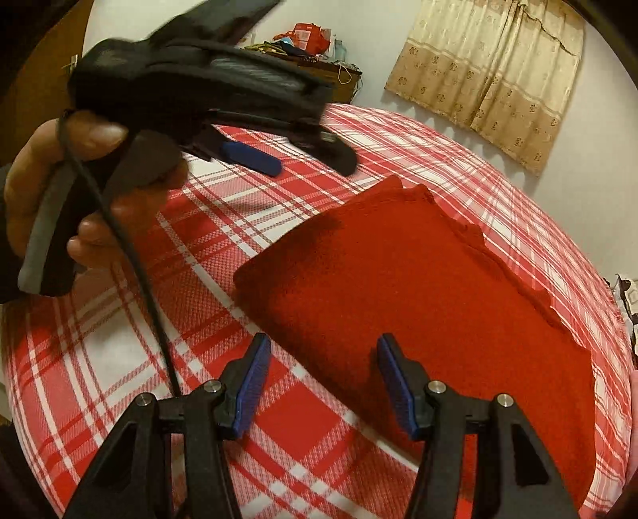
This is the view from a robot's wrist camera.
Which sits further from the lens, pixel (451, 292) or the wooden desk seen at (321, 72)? the wooden desk seen at (321, 72)
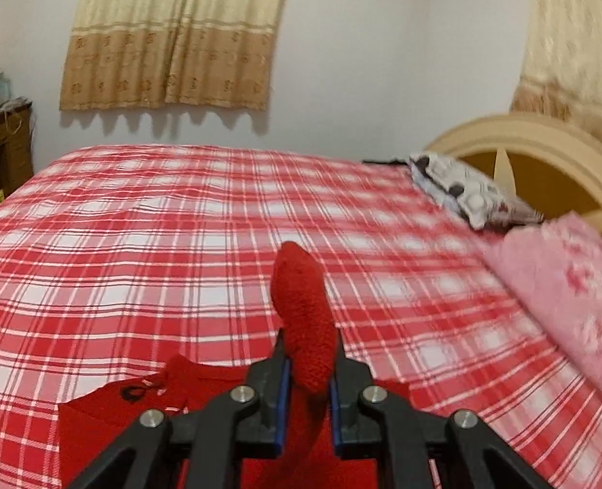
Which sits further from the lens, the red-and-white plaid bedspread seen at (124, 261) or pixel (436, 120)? pixel (436, 120)
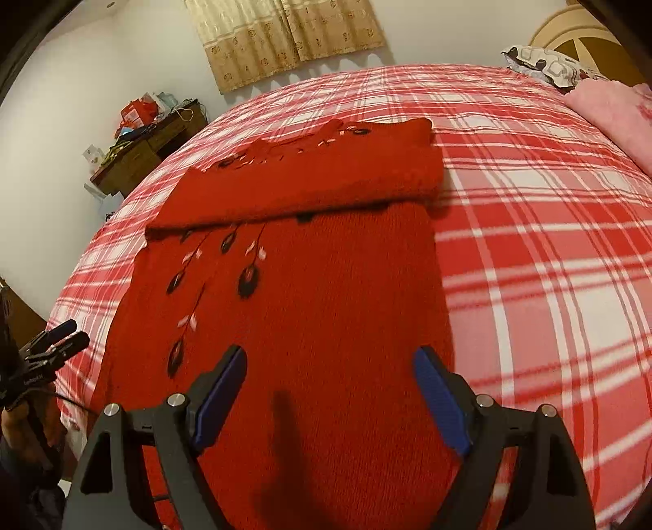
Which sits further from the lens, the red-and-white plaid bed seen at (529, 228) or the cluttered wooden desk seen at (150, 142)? the cluttered wooden desk
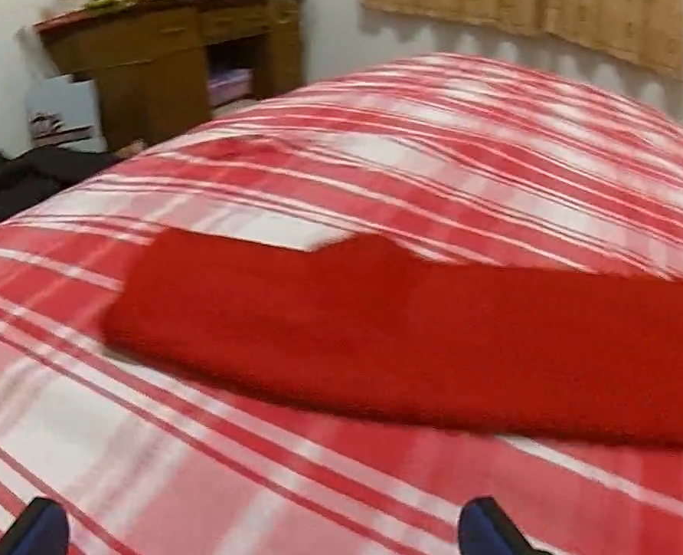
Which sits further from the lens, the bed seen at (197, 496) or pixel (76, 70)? pixel (76, 70)
